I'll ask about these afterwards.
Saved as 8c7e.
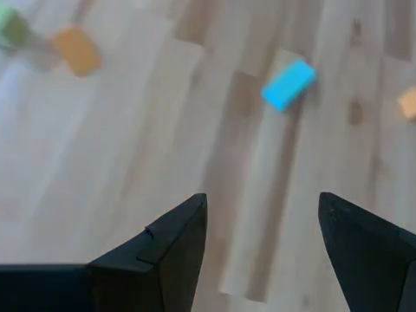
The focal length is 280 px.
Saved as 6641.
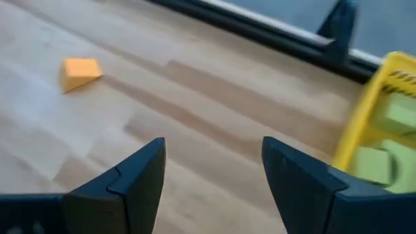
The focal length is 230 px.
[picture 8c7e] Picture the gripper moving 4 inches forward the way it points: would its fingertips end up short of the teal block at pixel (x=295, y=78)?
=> Yes.
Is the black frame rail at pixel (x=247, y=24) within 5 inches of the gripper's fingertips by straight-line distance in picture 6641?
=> No.
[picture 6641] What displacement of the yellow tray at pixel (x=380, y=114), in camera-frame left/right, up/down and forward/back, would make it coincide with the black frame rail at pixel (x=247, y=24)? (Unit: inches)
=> 5 to the left, then 5 up, then 2 forward
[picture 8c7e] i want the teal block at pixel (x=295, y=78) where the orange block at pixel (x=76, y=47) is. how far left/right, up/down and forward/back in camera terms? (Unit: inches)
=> 9 to the left, then 1 up, then 1 back
